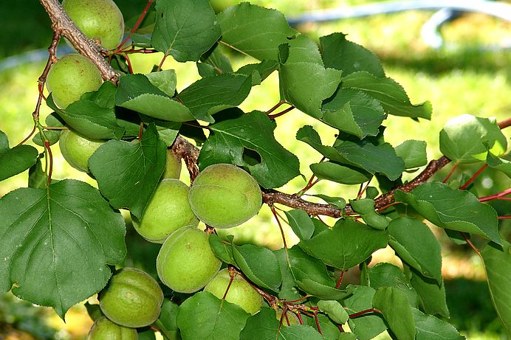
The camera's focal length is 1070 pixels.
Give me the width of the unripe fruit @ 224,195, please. About 0.037 metres.
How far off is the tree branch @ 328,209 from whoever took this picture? About 0.587 metres.
